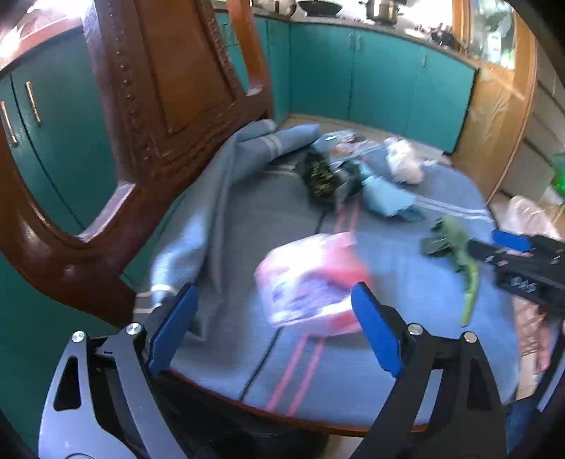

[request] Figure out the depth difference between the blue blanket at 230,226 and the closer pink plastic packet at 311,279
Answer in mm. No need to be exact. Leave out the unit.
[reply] 107
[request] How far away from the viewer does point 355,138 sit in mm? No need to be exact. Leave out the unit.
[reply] 272
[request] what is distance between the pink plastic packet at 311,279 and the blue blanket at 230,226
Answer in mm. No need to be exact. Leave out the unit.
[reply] 132
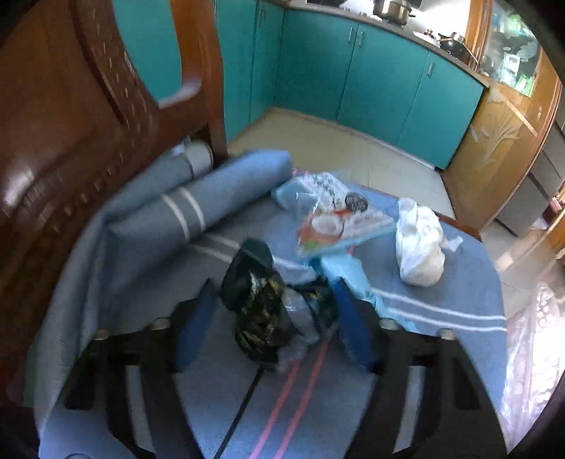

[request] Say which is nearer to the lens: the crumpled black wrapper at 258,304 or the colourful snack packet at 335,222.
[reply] crumpled black wrapper
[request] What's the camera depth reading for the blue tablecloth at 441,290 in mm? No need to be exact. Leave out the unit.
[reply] 158
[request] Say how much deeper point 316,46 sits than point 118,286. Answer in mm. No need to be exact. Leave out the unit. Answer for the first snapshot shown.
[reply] 888
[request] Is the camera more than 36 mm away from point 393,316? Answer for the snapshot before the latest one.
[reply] Yes
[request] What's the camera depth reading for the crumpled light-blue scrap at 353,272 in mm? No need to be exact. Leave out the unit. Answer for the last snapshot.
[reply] 140
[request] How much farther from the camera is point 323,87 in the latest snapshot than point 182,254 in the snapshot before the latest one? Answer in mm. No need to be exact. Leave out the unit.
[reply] 948
